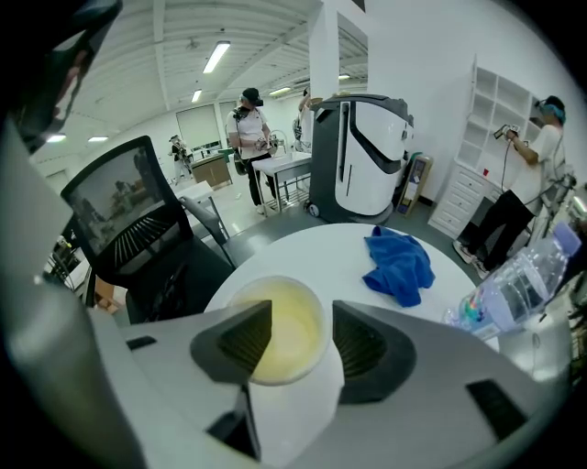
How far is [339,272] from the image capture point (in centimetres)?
20.9

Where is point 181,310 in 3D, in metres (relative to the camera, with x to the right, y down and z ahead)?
(-0.377, 0.247, 0.323)

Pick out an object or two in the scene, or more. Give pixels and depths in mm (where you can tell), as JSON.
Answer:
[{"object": "black office chair", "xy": [127, 221]}, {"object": "crumpled blue cloth", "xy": [401, 265], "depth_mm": 166}, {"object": "white-and-black machine", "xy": [366, 155], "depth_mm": 749}, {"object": "round white table", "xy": [321, 250], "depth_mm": 246}, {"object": "clear plastic bottle", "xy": [525, 283]}, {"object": "cup", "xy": [286, 332]}]

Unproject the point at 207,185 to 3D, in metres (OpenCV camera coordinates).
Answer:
(-0.790, -0.406, 1.023)

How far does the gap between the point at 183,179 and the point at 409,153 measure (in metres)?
6.04

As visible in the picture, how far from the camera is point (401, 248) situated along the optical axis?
187 millimetres

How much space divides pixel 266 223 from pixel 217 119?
5600 mm

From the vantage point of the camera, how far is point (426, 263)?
0.16 metres

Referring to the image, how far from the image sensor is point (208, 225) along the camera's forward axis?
351 mm

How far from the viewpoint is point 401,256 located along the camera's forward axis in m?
0.18

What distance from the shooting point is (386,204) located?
40.22 inches

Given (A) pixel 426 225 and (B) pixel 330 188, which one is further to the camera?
(A) pixel 426 225

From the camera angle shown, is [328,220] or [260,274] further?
[328,220]

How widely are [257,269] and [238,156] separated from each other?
5.636 ft

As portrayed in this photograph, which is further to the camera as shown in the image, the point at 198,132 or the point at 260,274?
the point at 198,132

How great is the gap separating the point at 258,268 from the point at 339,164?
94.4 cm

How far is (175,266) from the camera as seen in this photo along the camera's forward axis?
1.483 feet

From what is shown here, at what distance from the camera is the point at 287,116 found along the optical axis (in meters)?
4.31
